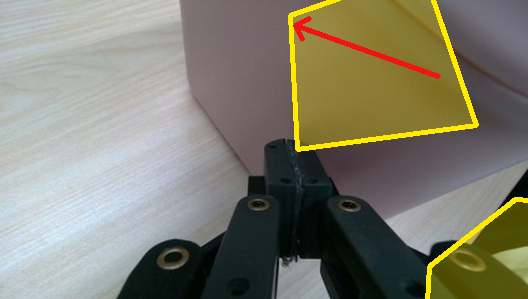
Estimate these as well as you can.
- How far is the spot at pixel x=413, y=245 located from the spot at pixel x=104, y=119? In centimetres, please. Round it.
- About 21 cm
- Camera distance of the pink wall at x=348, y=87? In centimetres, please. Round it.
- About 7 cm
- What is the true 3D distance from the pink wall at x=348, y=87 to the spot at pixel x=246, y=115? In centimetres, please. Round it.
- About 7 cm
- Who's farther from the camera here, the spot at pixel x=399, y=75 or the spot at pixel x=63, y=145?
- The spot at pixel x=63, y=145
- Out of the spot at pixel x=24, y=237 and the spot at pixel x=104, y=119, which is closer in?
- The spot at pixel x=24, y=237
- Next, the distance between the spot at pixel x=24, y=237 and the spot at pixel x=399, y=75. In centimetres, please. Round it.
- About 17 cm
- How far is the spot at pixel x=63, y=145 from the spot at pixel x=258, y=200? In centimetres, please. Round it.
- About 14 cm
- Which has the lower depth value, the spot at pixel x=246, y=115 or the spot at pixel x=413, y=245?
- The spot at pixel x=246, y=115
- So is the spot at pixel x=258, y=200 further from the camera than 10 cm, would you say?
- No
